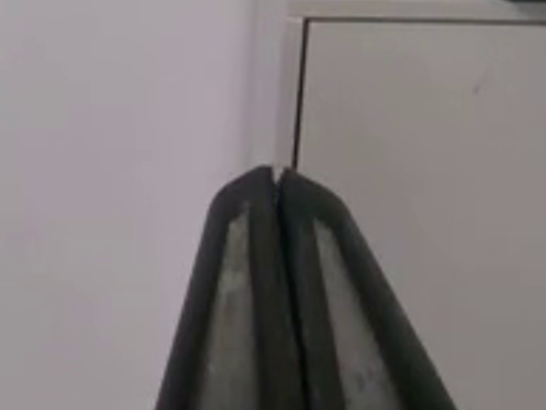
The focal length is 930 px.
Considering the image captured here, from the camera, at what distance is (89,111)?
0.669 metres

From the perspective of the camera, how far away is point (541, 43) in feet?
1.272

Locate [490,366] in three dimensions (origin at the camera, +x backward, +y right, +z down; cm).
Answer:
(-50.4, 11.5, 8.8)

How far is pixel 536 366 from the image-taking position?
19.99 inches

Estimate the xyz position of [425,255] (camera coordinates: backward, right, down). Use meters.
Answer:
(-0.450, 0.071, 0.025)

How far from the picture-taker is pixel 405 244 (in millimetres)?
443

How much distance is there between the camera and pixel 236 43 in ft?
2.124

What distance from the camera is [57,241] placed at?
73.4 centimetres

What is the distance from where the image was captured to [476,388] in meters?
0.514

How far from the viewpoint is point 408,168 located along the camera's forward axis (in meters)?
0.417

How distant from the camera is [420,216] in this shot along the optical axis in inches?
17.11
